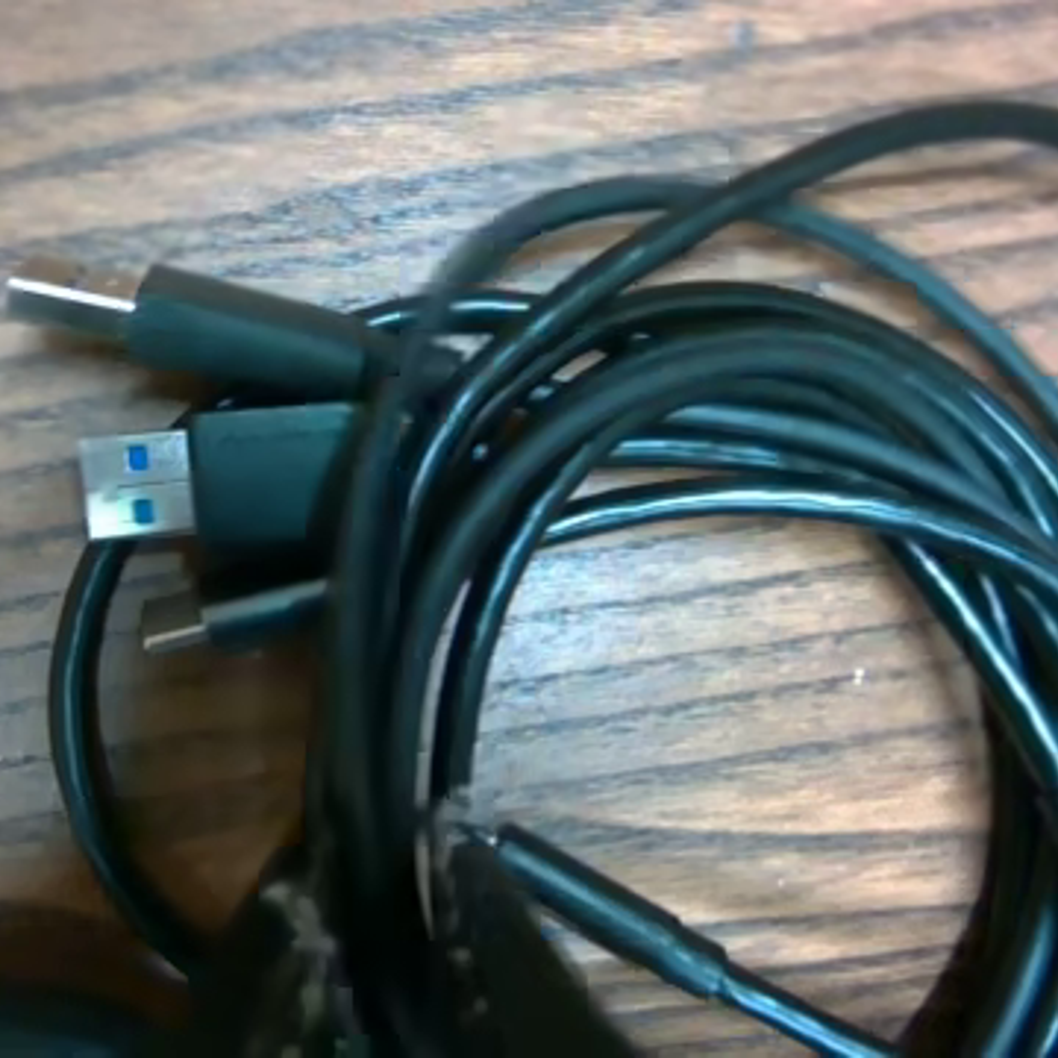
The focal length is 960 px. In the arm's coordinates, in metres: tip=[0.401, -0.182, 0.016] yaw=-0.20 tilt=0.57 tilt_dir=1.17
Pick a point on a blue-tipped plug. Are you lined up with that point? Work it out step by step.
Blue-tipped plug: pixel (133, 483)
Going straight down, the gripper lands at: (393, 868)
Gap right in the picture ~ -0.029 m
Gap up in the picture ~ 0.040 m
Picture right, in the arm's axes = (cos(yaw), sin(yaw)) = (cos(-0.20), sin(-0.20)) = (0.980, -0.199)
Picture up, in the arm's axes = (-sin(yaw), cos(yaw)) = (0.199, 0.980)
Move = gap right * picture right + gap up * picture up = -0.029 * (0.980, -0.199) + 0.040 * (0.199, 0.980) = (-0.020, 0.045) m
Goal = tip + move = (0.401, -0.182) + (-0.020, 0.045) = (0.381, -0.137) m
Distance to move = sqrt((-0.020)**2 + 0.045**2) = 0.049 m
Lined up (within 0.02 m)? 0.049 >= 0.02, so no
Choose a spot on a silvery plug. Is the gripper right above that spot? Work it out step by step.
Silvery plug: pixel (60, 295)
Going straight down, the gripper lands at: (393, 868)
Gap right in the picture ~ -0.038 m
Gap up in the picture ~ 0.063 m
Picture right, in the arm's axes = (cos(yaw), sin(yaw)) = (cos(-0.20), sin(-0.20)) = (0.980, -0.199)
Picture up, in the arm's axes = (-sin(yaw), cos(yaw)) = (0.199, 0.980)
Move = gap right * picture right + gap up * picture up = -0.038 * (0.980, -0.199) + 0.063 * (0.199, 0.980) = (-0.025, 0.069) m
Goal = tip + move = (0.401, -0.182) + (-0.025, 0.069) = (0.376, -0.113) m
Distance to move = sqrt((-0.025)**2 + 0.069**2) = 0.073 m
Lined up (within 0.02 m)? 0.073 >= 0.02, so no
